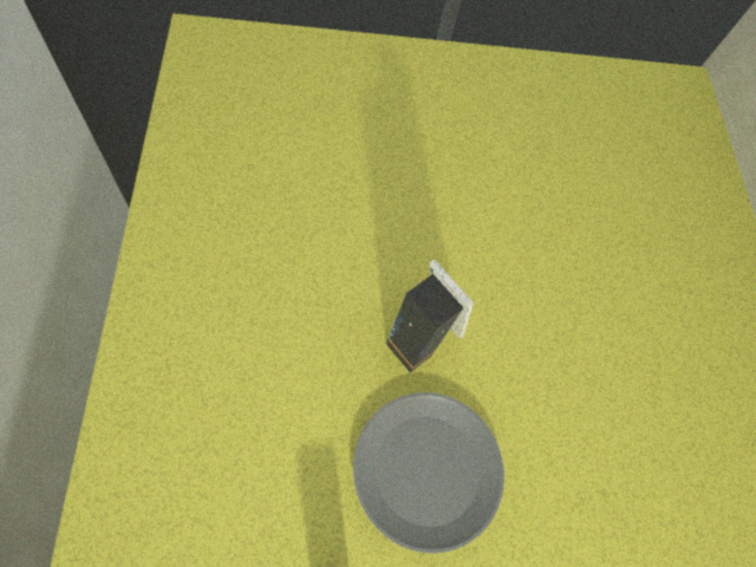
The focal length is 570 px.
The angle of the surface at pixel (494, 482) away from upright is 63°.
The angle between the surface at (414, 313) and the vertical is 0°.
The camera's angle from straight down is 26°.
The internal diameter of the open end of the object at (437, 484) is 16.3 cm.
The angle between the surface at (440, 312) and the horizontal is 0°.
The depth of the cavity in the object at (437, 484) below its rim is 1.1 cm.
